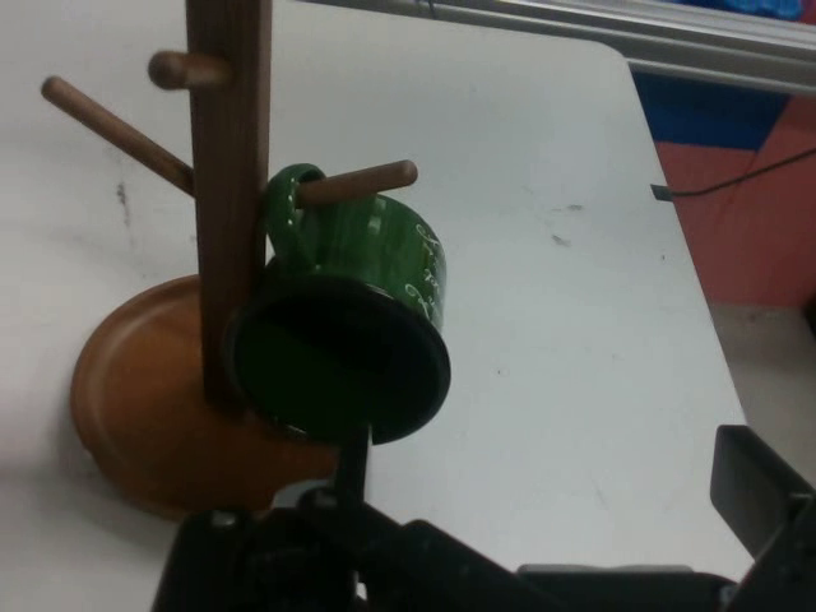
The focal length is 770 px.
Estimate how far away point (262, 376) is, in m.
0.330
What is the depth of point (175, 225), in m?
0.479
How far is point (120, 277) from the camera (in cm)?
44.5
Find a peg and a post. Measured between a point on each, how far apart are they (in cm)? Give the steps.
Peg: at (362, 181), depth ≈ 28.0 cm
Post: at (230, 193), depth ≈ 27.5 cm
Difference in the image plane ≈ 4.7 cm
Depth difference = 28.0 - 27.5 = 0.5 cm
Total distance = √(difference in the image plane² + depth difference²) = √(4.7² + 0.5²) = 4.7 cm
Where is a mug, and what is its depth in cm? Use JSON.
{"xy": [352, 344], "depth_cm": 33.7}
